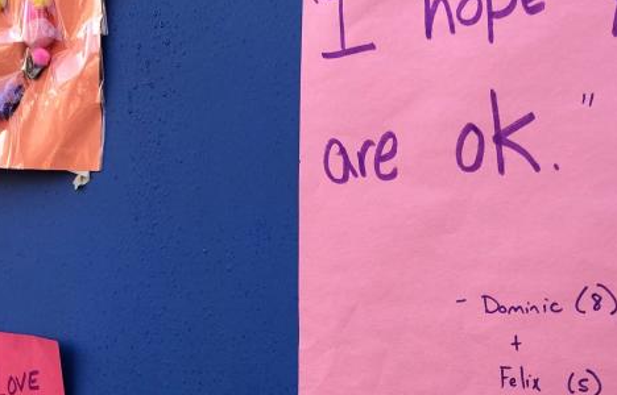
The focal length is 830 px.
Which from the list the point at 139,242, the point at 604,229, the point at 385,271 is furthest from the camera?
the point at 139,242

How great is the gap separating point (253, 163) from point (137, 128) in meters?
0.16

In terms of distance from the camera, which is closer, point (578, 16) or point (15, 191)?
point (578, 16)

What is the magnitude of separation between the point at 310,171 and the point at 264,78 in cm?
10

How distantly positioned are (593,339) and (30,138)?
0.63 m

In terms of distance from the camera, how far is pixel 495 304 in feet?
2.00

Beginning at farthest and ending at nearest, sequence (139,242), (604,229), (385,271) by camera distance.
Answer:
(139,242) > (385,271) > (604,229)

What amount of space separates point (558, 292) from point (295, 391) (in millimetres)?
260

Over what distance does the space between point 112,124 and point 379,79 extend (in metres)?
0.32

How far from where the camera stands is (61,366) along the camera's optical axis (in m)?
0.90

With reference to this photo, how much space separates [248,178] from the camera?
0.76 m

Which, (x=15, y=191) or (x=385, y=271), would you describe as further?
(x=15, y=191)

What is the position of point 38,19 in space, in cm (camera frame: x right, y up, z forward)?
(-28, 19, 91)

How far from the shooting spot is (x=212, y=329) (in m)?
0.79

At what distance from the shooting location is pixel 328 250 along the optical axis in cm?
70

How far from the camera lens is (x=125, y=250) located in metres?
0.86

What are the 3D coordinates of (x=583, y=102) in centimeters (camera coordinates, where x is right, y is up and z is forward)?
(19, 7, 58)

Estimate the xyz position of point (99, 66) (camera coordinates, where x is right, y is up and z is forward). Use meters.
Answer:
(-0.21, 0.13, 0.88)

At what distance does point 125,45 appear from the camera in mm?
867

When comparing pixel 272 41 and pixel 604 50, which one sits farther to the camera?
pixel 272 41

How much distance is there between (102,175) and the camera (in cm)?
88

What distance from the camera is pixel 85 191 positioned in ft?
2.93

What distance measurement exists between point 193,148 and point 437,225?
0.28 m
